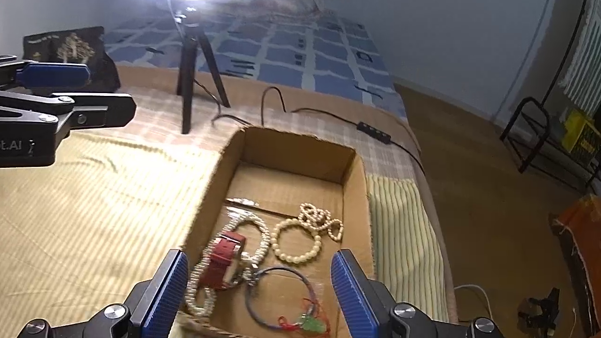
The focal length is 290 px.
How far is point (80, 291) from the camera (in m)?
0.254
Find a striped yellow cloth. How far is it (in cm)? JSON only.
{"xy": [60, 241], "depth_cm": 28.7}
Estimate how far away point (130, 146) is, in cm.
41.3
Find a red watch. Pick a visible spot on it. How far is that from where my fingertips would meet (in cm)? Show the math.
Where the fingertips would meet: at (261, 259), depth ≈ 12.9 cm
Red watch: at (219, 273), depth ≈ 24.3 cm
Forward = object depth - fingertip depth = 24.3 - 12.9 = 11.4 cm
Right of the fingertips ≈ -3.6 cm
Down from the fingertips ≈ 4.6 cm
Total distance = sqrt(forward^2 + right^2 + down^2) = sqrt(11.4^2 + (-3.6)^2 + 4.6^2) = 12.8 cm
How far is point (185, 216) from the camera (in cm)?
34.2
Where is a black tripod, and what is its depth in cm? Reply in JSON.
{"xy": [193, 38], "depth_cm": 40.8}
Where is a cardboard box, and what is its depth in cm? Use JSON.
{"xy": [277, 169], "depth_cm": 40.7}
